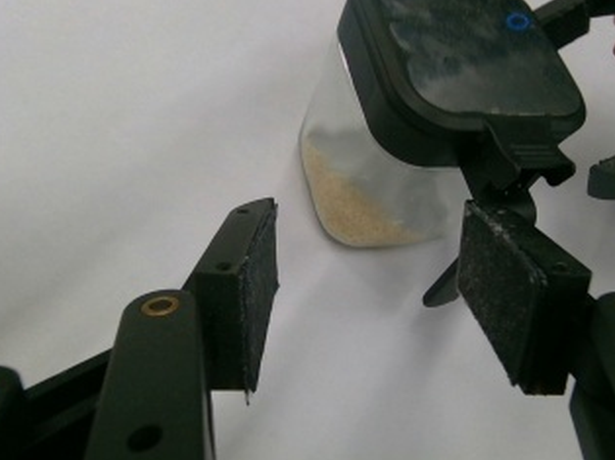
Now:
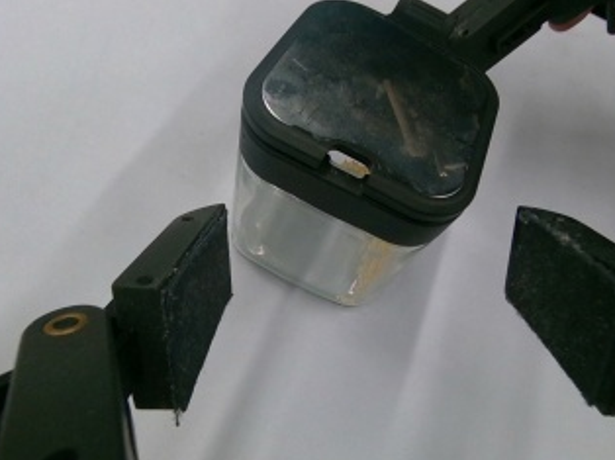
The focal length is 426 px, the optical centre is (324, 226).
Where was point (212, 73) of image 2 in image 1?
hidden
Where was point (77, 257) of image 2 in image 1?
[233, 116]
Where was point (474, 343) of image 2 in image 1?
hidden
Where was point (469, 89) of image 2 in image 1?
moved
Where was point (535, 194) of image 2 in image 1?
hidden
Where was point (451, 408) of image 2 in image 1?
hidden
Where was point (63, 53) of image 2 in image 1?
out of view
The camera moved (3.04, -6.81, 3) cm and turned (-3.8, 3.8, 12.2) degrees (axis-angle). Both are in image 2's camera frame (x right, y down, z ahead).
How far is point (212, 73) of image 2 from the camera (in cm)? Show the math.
In image 1: hidden, so can't triangulate
Depth by eye ≈ 23.4 cm
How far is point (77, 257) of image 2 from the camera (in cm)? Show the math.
In image 1: (233, 116)
Lens distortion: small
Without the rotation = (233, 116) rotated by (3.8, -3.8, -12.2) degrees = (176, 109)
Shift in y = 109 - 257 = -148 px
Pixels from centre = 109 - 226 = -117 px
Depth = (focal length · move down - pixels from centre · move ahead) / shift = (426 · (-6.81) - (-117) · 3) / (-148) = (-2901.06 - (-351)) / (-148) = -2550.06 / (-148) = 17.2 cm
